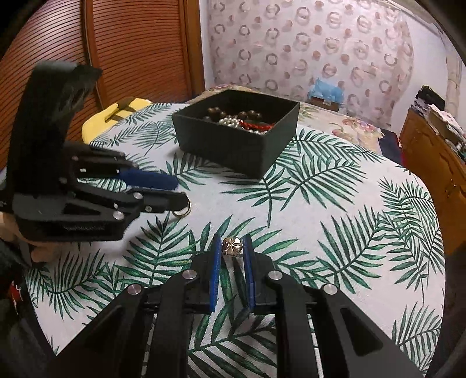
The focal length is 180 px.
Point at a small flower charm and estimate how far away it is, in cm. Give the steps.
Pixel: (232, 246)
Edges: (231, 255), (233, 237)
Apparent span = √((233 − 231)² + (255 − 237)²) = 18 px
Physical span ≈ 1.3 cm
Distance = focal length × physical span ÷ apparent span = 180 × 1.3 ÷ 18 = 13.0 cm
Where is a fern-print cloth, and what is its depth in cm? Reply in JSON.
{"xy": [335, 213], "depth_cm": 16.1}
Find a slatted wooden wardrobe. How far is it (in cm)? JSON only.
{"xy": [151, 58], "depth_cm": 76.2}
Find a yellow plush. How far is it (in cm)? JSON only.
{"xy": [118, 110], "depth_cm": 57.2}
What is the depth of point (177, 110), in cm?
35.6
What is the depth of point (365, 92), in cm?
123.7
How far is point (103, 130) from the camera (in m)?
0.50
